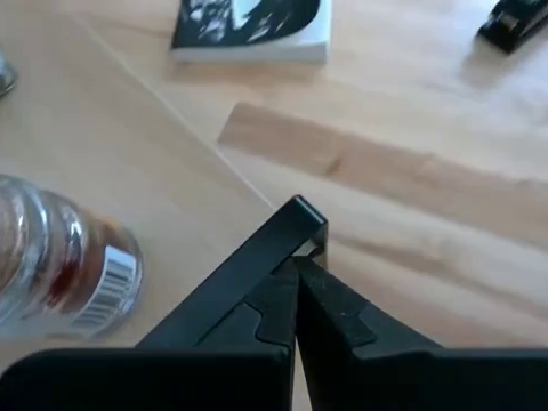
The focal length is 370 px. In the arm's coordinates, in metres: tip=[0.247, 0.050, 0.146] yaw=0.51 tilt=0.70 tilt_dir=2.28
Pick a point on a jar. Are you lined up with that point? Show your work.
Jar: pixel (13, 266)
Going straight down, the gripper lands at: (312, 305)
Offset right in the image ≈ -0.130 m
Offset up in the image ≈ 0.010 m
Image right, in the arm's axes = (cos(yaw), sin(yaw)) = (cos(0.51), sin(0.51)) = (0.873, 0.488)
Image up, in the arm's axes = (-sin(yaw), cos(yaw)) = (-0.488, 0.873)
Move = offset right * image right + offset up * image up = -0.130 * (0.873, 0.488) + 0.010 * (-0.488, 0.873) = (-0.118, -0.055) m
Target = tip + move = (0.247, 0.050) + (-0.118, -0.055) = (0.129, -0.005) m
Distance to move = sqrt((-0.118)^2 + (-0.055)^2) = 0.130 m
Lined up (within 0.02 m)? 0.130 >= 0.02, so no
